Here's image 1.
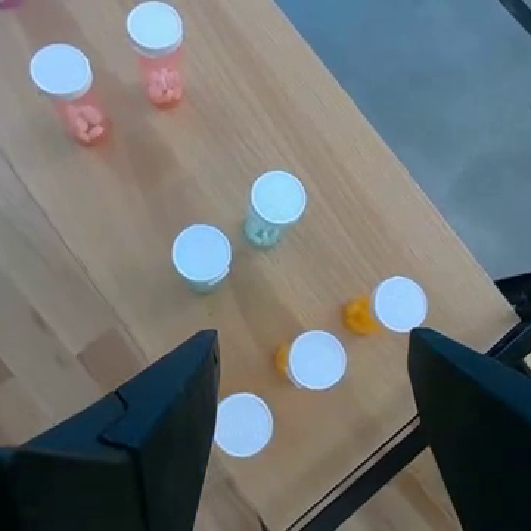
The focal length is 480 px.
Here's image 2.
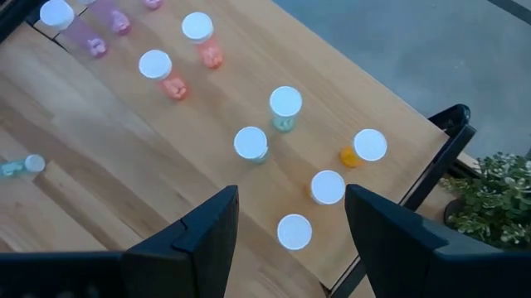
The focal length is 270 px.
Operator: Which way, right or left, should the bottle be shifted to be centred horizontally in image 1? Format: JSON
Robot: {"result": "right"}
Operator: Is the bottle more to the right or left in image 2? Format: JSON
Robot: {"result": "left"}
